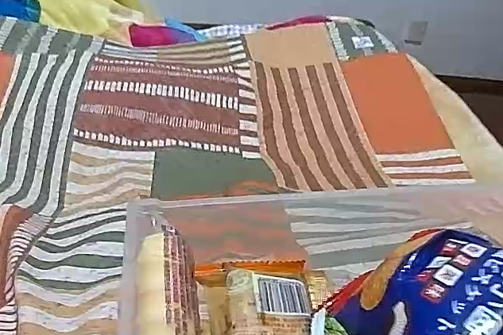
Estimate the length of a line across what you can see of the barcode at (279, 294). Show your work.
Real size ~ 2.3 cm
Edges: (256, 293), (307, 296)
Size in pixels = sqrt((307 - 256)**2 + (296 - 293)**2) = 51 px
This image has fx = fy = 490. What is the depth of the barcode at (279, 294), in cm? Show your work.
Depth = focal length * real size / size in pixels = 490 * 2.3 / 51 = 22.1 cm
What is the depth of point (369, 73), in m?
0.603
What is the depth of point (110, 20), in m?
0.667
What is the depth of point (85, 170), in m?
0.430
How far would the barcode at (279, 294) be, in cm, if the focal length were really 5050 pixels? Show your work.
Depth = focal length * real size / size in pixels = 5050 * 2.3 / 51 = 227.7 cm
